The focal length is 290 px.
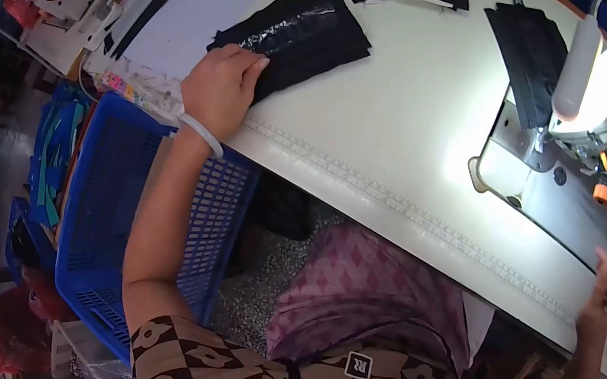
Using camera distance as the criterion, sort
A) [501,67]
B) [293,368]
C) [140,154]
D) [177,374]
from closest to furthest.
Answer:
1. [177,374]
2. [293,368]
3. [501,67]
4. [140,154]

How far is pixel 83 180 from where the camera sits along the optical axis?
2.226 ft

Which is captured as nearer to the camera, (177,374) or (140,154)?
(177,374)

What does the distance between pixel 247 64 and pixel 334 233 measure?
14.19 inches

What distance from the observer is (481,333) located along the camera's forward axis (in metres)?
0.445

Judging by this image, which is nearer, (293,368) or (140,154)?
(293,368)

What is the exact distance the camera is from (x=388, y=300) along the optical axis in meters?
0.456

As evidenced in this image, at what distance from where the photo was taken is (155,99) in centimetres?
44.6

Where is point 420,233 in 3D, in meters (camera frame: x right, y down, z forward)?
(0.131, 0.048, 0.306)

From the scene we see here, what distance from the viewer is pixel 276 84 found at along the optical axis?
0.352 meters

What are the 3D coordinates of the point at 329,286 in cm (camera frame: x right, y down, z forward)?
(4.5, 17.1, 49.4)

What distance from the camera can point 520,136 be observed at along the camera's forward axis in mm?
287

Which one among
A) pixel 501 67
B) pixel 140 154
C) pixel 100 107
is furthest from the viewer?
pixel 140 154

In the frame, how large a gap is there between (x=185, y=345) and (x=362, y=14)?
0.440 m

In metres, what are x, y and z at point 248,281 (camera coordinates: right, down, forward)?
(-0.228, 0.371, 1.139)

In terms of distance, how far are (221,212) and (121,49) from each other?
462 mm

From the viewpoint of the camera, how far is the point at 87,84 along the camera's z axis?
0.658 m

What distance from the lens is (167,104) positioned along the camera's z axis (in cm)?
43.7

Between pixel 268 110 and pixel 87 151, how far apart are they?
644mm

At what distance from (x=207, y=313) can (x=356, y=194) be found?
69.3 centimetres

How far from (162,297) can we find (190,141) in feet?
0.624

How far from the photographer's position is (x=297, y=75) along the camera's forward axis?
0.346 meters
